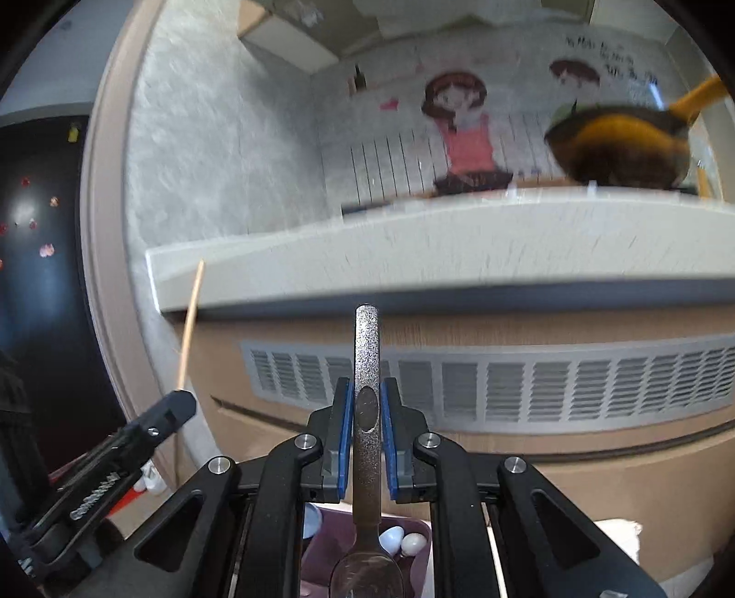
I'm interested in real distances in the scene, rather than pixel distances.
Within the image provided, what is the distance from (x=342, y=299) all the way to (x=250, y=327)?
138 mm

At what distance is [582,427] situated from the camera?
174 millimetres

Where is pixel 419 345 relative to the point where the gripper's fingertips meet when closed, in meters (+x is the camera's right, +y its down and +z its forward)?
(0.043, -0.009, 0.097)

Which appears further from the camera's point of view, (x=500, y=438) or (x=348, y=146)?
(x=348, y=146)

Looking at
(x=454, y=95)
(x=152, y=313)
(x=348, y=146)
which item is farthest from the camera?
(x=348, y=146)

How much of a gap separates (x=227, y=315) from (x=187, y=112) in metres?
0.46

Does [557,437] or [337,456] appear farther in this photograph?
[557,437]

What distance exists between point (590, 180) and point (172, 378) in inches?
30.76

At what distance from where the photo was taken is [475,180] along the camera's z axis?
0.65 metres

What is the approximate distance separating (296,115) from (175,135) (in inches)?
17.75

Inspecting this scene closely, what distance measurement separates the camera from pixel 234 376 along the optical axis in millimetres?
360

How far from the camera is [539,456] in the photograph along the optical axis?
206 mm

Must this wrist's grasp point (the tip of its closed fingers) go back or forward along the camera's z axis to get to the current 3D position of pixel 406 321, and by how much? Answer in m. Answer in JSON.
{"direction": "forward", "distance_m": 0.098}

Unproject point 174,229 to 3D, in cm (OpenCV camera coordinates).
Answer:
(-34.8, -15.0, 41.5)

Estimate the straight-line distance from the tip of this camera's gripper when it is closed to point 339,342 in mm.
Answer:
135

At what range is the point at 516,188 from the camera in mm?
607

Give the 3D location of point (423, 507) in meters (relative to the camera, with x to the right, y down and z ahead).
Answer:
(0.068, 0.228, 0.270)

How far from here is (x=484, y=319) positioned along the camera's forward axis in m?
0.20

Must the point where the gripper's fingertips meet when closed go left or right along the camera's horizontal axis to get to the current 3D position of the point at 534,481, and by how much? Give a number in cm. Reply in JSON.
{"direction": "right", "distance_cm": 4.4}

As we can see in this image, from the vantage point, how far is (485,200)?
0.507ft

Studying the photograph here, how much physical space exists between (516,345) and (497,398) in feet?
0.16

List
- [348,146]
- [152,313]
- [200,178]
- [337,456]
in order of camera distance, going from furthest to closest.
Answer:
[348,146]
[200,178]
[152,313]
[337,456]

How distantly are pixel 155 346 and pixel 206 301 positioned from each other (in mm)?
190

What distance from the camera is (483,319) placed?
0.650ft

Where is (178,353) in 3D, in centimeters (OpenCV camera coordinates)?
(-33.5, 7.5, 42.3)

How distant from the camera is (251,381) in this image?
34.3 cm

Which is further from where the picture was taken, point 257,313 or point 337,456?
point 257,313
